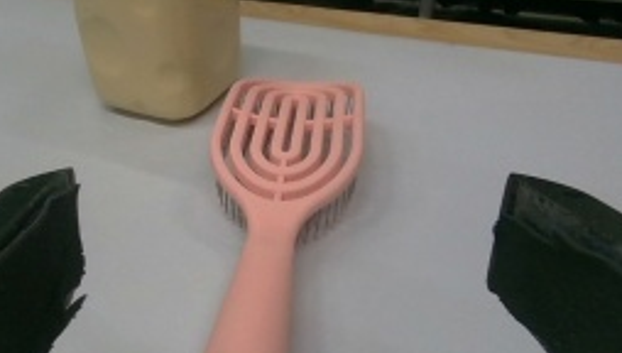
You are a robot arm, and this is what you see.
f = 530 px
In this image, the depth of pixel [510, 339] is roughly 211 millimeters.
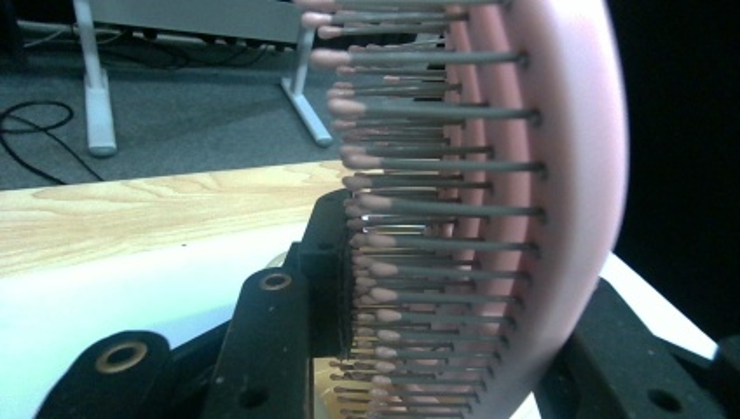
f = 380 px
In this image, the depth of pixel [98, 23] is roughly 1256 millimeters.
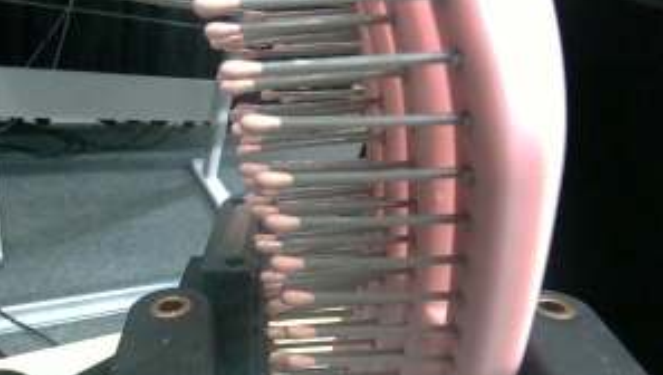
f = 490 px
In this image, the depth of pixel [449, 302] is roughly 67 millimeters.
